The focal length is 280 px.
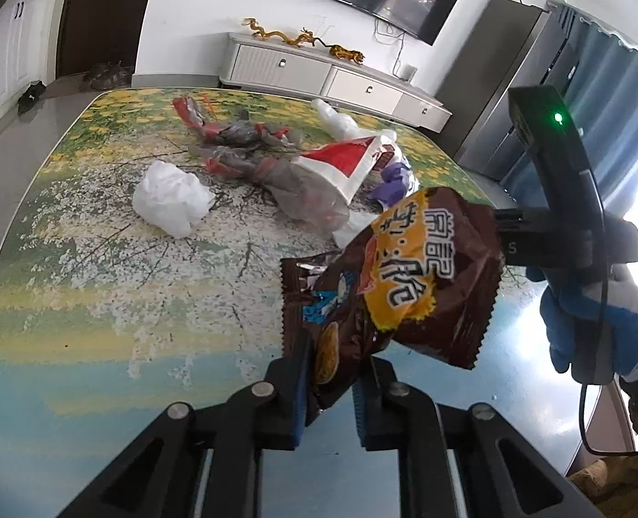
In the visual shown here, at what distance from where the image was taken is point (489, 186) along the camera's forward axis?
2163 mm

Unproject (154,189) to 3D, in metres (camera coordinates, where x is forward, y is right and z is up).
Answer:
(0.131, -0.090, 0.038)

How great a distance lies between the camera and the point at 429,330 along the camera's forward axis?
0.071 meters

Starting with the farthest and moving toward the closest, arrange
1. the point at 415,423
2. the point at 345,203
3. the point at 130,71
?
the point at 130,71
the point at 345,203
the point at 415,423

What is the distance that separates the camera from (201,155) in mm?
214

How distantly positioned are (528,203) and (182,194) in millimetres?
2954

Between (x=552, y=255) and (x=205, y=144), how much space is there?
26.9cm

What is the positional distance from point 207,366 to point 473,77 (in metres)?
2.596

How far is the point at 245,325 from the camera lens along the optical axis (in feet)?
0.439

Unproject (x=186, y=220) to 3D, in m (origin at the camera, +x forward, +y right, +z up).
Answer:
(0.143, -0.074, 0.022)

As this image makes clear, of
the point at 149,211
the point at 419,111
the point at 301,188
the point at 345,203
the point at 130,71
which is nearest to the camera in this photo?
the point at 149,211

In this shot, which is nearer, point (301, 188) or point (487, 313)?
point (487, 313)

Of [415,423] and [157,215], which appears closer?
[415,423]

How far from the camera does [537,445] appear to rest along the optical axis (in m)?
0.128

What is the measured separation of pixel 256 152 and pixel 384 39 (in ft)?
6.892

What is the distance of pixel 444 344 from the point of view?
7.1cm

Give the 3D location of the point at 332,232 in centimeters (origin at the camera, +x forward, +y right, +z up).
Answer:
(20.0, 1.0, 1.9)

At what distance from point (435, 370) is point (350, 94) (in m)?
1.873

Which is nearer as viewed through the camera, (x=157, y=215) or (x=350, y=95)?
(x=157, y=215)

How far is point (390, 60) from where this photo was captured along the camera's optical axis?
172.5cm

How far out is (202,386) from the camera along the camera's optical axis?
4.19 inches

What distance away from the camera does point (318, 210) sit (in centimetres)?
19.5

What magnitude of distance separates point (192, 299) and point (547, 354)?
1.030 ft
